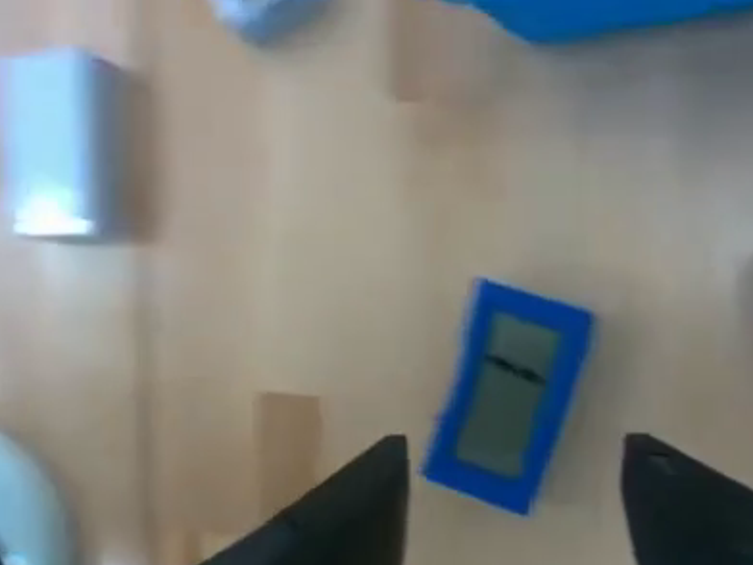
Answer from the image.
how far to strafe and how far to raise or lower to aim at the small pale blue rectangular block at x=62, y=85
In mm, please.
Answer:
148 to the left / 69 up
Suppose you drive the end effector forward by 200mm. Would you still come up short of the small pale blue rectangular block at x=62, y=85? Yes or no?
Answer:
No.
